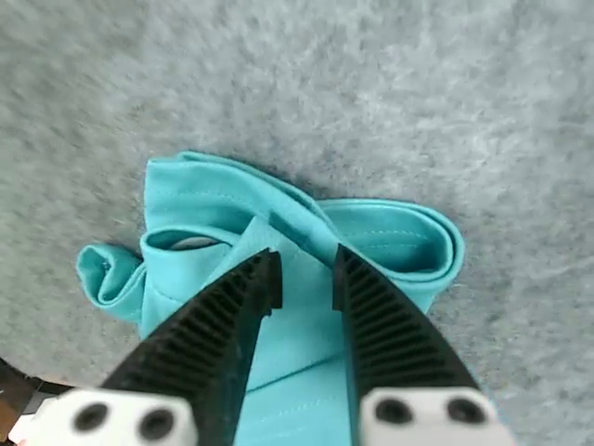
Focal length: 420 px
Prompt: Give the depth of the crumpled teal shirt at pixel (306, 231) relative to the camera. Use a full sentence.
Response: The crumpled teal shirt at pixel (306, 231) is at a depth of 130 mm.

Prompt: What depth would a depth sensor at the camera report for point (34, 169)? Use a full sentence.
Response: From where the picture was taken, point (34, 169) is about 155 mm away.

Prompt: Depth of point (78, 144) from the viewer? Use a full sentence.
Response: The picture puts point (78, 144) at a depth of 145 mm.

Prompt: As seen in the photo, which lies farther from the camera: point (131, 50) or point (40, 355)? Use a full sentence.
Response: Between point (131, 50) and point (40, 355), the more distant from the lens is point (40, 355).

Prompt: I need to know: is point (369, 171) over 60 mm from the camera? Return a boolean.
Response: true

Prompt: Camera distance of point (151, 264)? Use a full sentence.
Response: Seen from the camera, point (151, 264) lies at a depth of 141 mm.

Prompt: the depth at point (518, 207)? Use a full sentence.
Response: The range from the camera to point (518, 207) is 136 mm.

